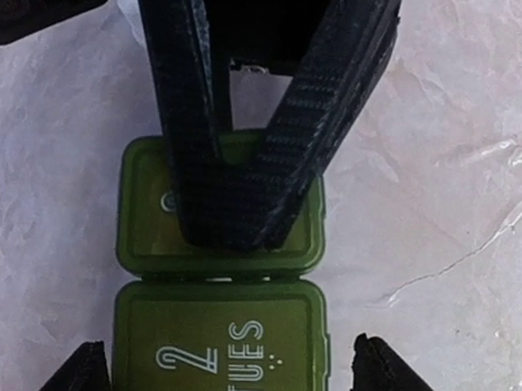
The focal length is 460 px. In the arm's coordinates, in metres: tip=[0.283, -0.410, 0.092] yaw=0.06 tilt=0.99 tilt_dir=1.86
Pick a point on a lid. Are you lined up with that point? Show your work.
Lid: at (228, 356)
Where the gripper would land if it went straight down: (231, 363)
Offset right in the picture ≈ 0.007 m
Offset up in the picture ≈ 0.002 m
Picture right, in the arm's axes = (cos(yaw), sin(yaw)) = (cos(0.06), sin(0.06)) = (0.998, 0.060)
Picture up, in the arm's axes = (-sin(yaw), cos(yaw)) = (-0.060, 0.998)
Move = offset right · picture right + offset up · picture up = 0.007 · (0.998, 0.060) + 0.002 · (-0.060, 0.998) = (0.007, 0.002) m
Target = tip + move = (0.283, -0.410) + (0.007, 0.002) = (0.290, -0.408) m
Length of the move = √(0.007² + 0.002²) = 0.007 m
Lined up (within 0.02 m)? 0.007 < 0.02, so yes
